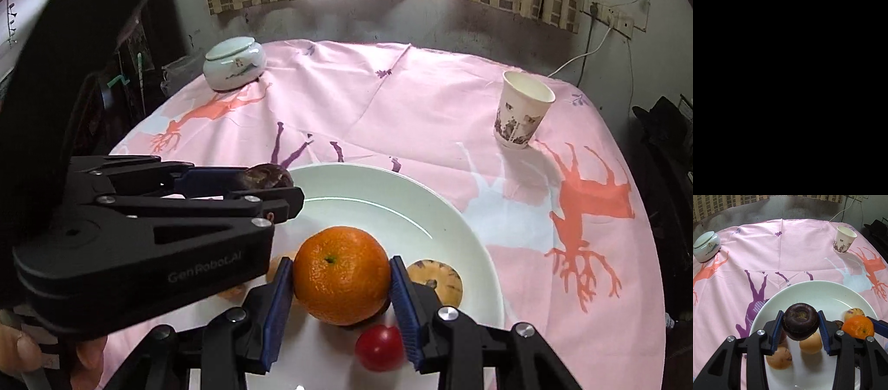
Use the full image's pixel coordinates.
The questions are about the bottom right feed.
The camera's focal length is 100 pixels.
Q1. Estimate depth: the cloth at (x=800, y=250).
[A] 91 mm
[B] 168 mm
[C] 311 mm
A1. [C] 311 mm

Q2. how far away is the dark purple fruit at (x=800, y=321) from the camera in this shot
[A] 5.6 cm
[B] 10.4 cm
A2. [B] 10.4 cm

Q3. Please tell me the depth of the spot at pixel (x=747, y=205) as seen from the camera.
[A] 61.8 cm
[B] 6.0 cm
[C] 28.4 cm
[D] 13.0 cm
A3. [A] 61.8 cm

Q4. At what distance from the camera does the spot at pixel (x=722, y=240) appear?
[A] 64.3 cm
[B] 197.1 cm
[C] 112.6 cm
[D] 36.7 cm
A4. [D] 36.7 cm

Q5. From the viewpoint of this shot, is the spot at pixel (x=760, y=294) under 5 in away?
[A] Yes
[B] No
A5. [B] No

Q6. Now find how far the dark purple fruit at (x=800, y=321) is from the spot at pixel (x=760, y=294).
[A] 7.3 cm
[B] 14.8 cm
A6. [B] 14.8 cm

